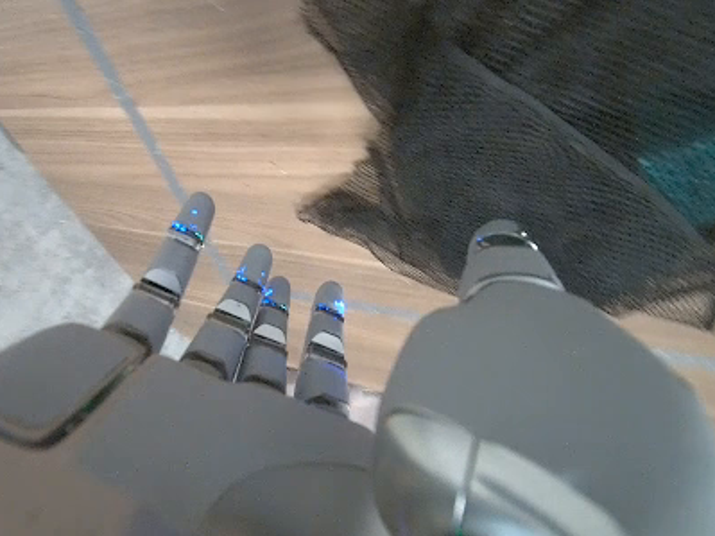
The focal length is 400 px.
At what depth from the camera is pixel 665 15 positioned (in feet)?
0.74

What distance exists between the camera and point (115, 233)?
1.800 ft

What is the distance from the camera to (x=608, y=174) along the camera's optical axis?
0.957 feet

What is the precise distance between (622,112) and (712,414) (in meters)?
0.38

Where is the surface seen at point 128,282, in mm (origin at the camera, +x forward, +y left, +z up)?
(654, 414, -23)

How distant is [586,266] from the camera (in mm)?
353

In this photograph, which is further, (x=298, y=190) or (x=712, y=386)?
(x=712, y=386)

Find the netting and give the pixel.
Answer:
(545, 117)

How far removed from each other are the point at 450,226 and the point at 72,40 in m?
0.35

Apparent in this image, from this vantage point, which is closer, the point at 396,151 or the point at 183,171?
the point at 396,151

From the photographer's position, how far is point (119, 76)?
329 millimetres

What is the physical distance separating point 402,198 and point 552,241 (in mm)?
118

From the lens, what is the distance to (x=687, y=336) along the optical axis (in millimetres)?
399

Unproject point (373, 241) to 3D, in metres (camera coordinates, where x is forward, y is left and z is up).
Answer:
(0.397, -0.012, 0.023)

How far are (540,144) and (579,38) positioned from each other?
0.196 feet

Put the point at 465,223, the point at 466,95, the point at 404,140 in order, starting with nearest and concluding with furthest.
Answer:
the point at 466,95, the point at 404,140, the point at 465,223

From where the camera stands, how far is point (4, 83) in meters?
0.37

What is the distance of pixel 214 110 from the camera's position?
0.33 meters
